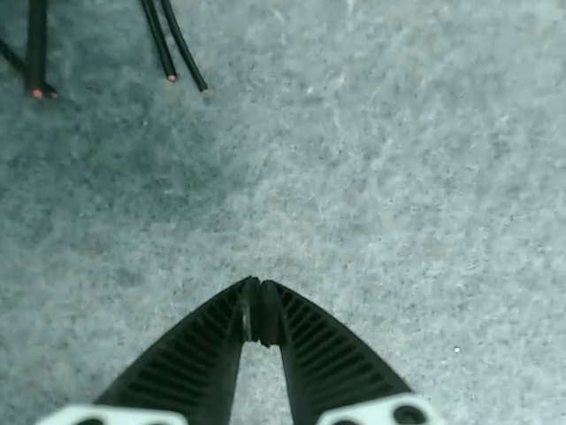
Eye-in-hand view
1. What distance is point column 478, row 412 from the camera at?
Maybe 180mm.
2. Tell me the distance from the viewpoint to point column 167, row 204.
I'd say 160mm.
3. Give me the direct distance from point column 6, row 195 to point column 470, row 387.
About 211mm.
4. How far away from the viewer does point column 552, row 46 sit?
Approximately 162mm.
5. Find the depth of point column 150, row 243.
Roughly 162mm.
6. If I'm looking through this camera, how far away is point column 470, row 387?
Approximately 178mm.
